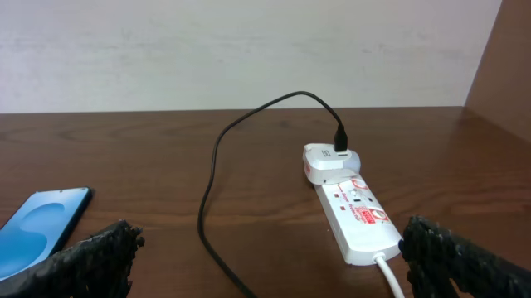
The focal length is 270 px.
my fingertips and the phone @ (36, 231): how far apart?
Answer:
around 32.4 centimetres
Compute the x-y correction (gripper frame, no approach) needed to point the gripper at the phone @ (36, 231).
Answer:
25.1 centimetres left; 13.4 centimetres down
